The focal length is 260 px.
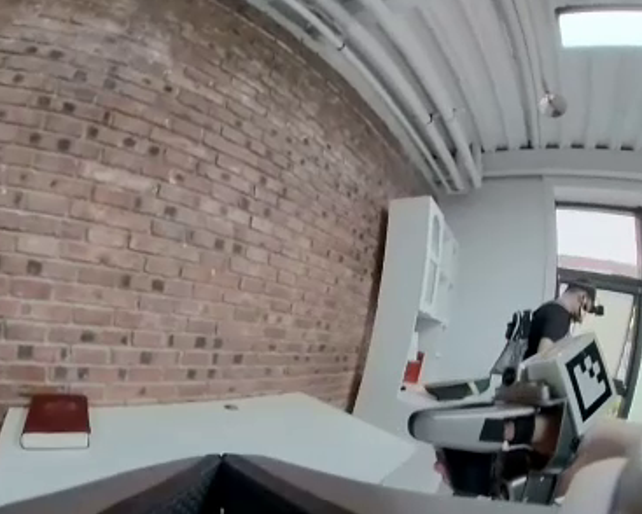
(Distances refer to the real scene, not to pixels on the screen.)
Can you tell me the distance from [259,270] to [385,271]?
95.4cm

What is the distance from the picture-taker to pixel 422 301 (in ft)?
5.27

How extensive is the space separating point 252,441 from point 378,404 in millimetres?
1096

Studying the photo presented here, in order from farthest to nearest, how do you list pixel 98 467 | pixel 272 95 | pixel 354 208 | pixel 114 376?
pixel 354 208, pixel 272 95, pixel 114 376, pixel 98 467

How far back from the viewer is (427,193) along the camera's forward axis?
2.80 m

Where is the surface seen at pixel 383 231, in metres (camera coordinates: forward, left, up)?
(1.935, -0.430, 0.177)

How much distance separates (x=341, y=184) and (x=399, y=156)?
973 mm

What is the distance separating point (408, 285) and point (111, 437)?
1.62 meters

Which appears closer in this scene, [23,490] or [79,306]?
[23,490]

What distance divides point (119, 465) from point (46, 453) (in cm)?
17.1

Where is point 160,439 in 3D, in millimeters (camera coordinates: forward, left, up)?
(467, 381, -457)

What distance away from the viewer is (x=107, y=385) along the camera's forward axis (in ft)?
1.73

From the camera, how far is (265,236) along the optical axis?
106.3 cm

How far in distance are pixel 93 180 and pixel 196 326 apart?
56.4cm

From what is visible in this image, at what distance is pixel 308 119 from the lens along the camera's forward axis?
1.33m

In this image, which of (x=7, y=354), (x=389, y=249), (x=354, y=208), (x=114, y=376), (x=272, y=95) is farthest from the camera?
(x=389, y=249)

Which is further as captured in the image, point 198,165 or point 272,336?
point 272,336

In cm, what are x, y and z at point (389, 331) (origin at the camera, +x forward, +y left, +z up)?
(161.5, -42.5, -42.8)

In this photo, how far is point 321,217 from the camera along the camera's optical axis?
136.3 centimetres

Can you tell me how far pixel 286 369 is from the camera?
3.759 feet

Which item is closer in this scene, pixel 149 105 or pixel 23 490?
pixel 23 490

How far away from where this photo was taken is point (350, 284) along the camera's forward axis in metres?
1.58

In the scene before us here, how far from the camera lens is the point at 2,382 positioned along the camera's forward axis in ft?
0.95
